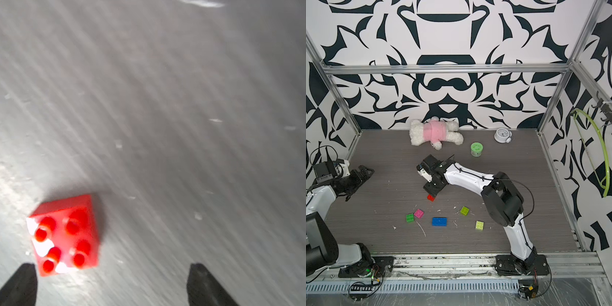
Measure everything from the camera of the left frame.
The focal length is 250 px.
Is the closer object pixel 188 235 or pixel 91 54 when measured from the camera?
pixel 91 54

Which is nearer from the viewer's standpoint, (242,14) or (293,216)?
(242,14)

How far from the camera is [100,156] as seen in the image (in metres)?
0.140

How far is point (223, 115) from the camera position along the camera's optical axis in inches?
5.71

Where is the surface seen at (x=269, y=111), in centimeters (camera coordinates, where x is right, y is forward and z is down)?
(6.5, 14.8, -2.3)

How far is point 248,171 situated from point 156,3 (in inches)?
4.04

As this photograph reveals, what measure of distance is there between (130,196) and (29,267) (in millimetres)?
68

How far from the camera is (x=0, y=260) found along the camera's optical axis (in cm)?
14.3

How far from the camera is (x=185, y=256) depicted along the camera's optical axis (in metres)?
0.156

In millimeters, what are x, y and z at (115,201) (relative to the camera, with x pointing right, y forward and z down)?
(-23, 145, 26)

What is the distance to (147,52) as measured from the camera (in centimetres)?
13.5

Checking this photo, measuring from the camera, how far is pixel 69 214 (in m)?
0.125

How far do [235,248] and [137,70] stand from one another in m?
0.113

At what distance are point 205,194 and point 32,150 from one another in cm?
10.4

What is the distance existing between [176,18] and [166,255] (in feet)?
0.418

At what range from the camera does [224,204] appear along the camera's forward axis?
0.153 meters

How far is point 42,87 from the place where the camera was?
0.131m

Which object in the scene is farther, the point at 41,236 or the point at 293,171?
the point at 293,171

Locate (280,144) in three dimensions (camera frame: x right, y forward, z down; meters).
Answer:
(0.071, 0.152, -0.005)

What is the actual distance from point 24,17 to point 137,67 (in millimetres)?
68

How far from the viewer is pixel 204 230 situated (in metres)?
0.154
